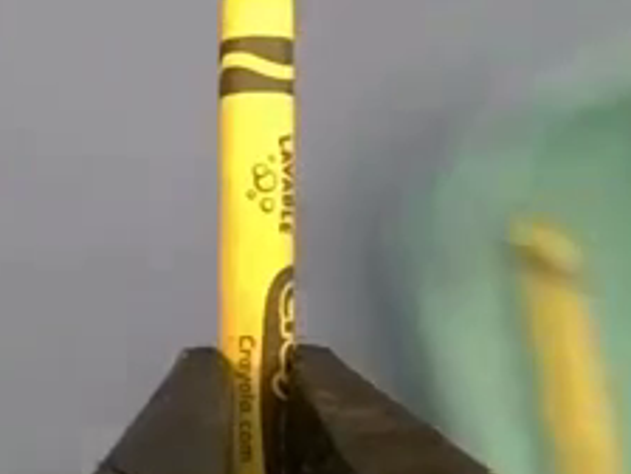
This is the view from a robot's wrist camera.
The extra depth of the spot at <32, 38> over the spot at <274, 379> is 9.7 cm.
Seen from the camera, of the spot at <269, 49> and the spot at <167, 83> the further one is the spot at <167, 83>.
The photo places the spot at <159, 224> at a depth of 20.4 cm.
